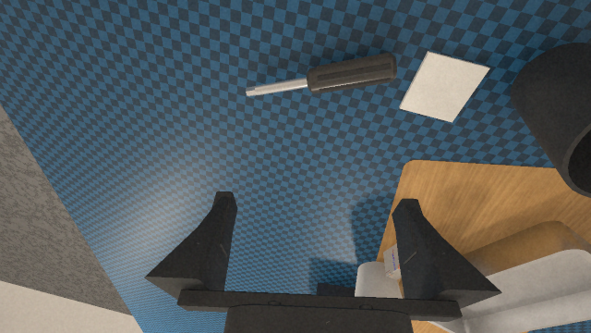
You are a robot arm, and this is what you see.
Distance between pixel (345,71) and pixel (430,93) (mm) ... 83
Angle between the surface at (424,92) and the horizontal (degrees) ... 0
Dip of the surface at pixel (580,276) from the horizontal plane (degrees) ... 0
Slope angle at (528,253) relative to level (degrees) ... 90
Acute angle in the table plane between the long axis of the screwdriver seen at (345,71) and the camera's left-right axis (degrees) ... 13
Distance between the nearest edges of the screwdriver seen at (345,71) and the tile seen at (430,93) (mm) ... 20
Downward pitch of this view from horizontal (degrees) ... 50
